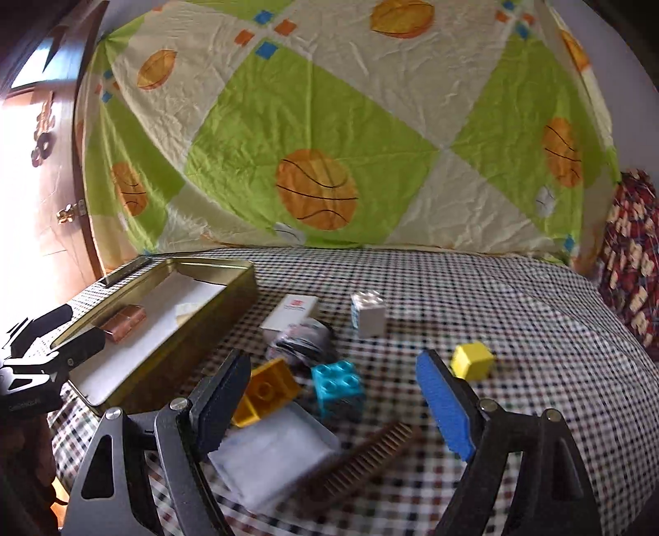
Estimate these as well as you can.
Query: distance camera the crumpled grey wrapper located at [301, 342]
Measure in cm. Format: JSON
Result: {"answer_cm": 20.2}
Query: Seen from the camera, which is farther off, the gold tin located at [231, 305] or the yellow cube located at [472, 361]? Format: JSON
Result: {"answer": "gold tin"}
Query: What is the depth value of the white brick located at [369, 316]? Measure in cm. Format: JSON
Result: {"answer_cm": 26.0}
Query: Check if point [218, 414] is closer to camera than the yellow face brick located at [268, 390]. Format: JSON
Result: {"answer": true}
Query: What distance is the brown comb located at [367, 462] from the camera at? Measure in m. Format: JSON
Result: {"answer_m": 0.133}
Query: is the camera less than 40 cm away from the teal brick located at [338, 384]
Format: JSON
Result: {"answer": true}
